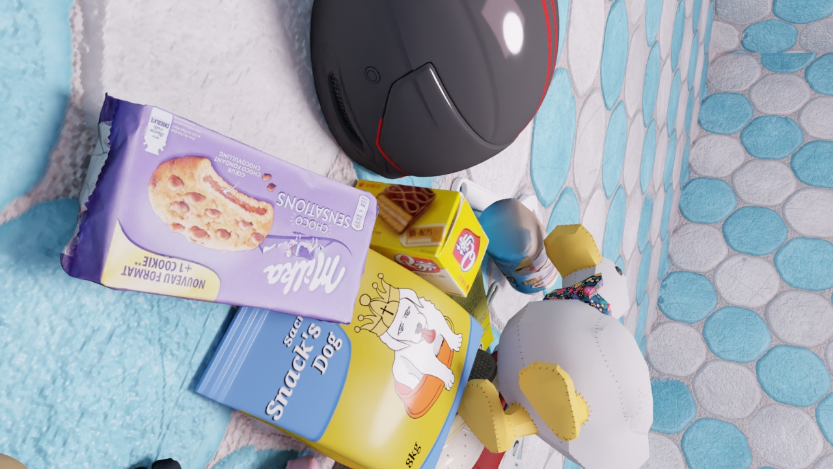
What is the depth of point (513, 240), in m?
0.73
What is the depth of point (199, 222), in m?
0.34
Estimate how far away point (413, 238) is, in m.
0.49
